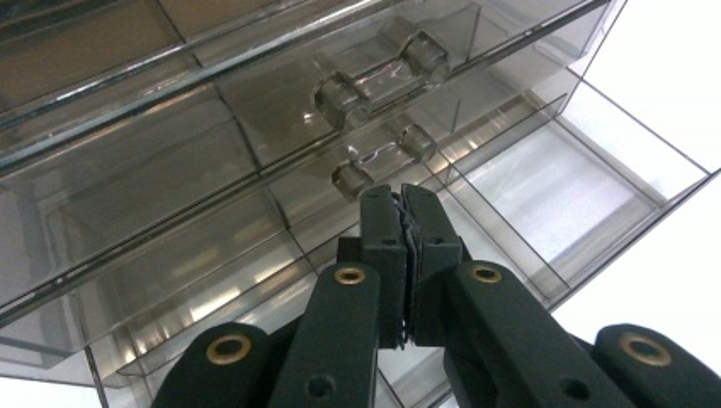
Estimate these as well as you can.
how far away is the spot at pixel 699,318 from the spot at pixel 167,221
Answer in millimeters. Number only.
190
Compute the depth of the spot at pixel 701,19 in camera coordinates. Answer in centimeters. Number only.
23.0
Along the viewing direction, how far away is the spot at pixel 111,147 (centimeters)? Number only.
6.8
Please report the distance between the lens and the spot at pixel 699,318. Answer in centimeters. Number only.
14.2
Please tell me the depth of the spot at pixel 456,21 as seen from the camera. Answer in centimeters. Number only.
9.8
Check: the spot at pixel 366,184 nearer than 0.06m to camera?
No.
